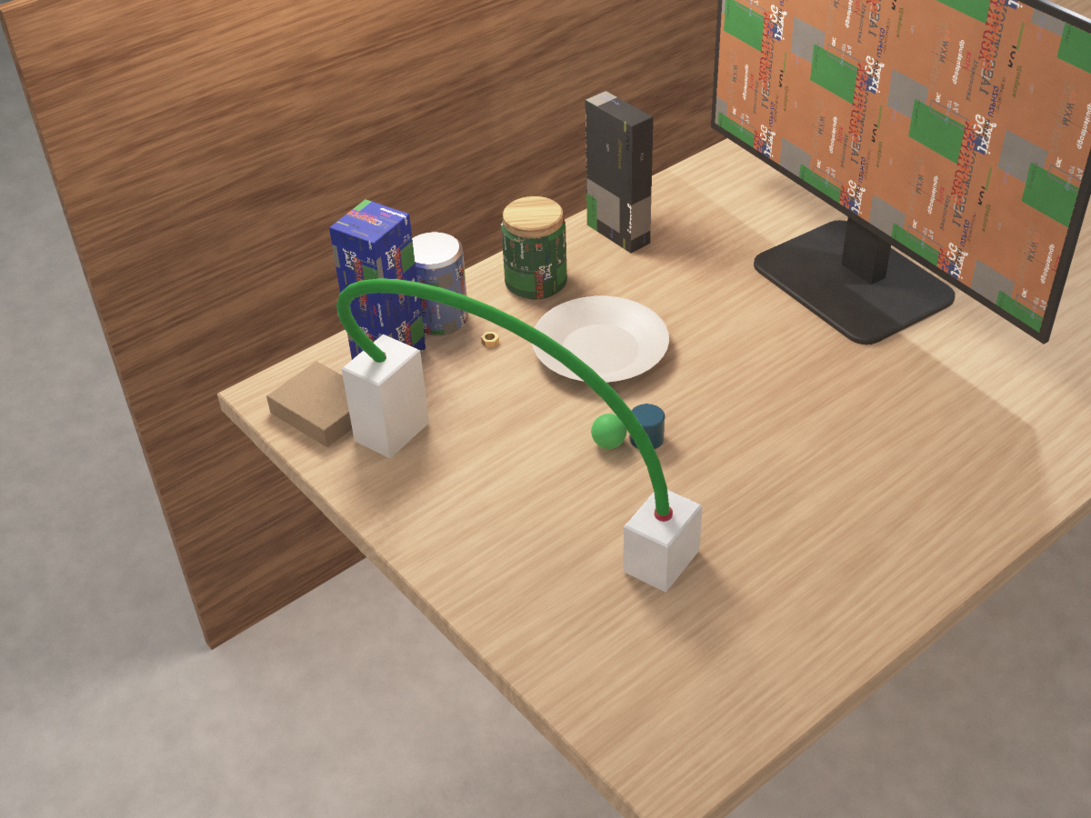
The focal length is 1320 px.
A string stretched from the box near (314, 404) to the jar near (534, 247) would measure 0.34 metres.
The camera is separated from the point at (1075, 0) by 2.27 metres.
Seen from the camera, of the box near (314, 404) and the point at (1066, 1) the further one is the point at (1066, 1).
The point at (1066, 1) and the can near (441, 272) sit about 1.35 metres from each other.
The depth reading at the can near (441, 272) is 1.57 metres.
